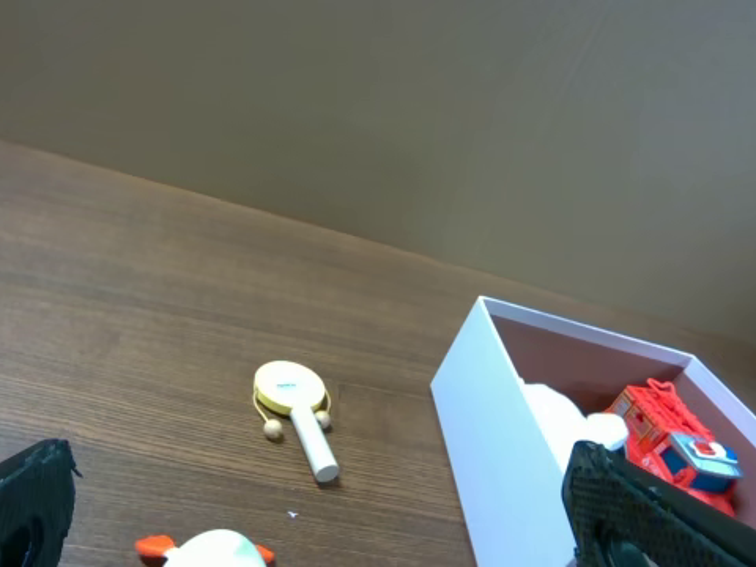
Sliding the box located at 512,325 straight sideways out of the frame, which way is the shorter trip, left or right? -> Right.
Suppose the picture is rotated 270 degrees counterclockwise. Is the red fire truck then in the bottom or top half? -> Bottom.
